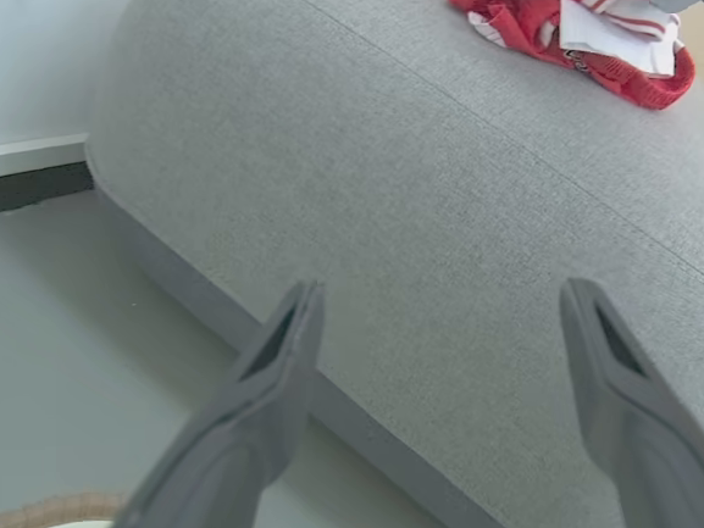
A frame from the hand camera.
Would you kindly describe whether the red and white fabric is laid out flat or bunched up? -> The red and white fabric is bunched up in a pile.
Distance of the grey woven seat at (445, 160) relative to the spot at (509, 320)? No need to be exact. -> 0.10m
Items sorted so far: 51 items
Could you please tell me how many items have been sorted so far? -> 51 items
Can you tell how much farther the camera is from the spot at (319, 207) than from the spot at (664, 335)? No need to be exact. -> 0.08m
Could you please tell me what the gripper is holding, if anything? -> The gripper isn't holding anything; its jaws are open and empty.
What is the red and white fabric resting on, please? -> A grey, fabric-covered piece of furniture.
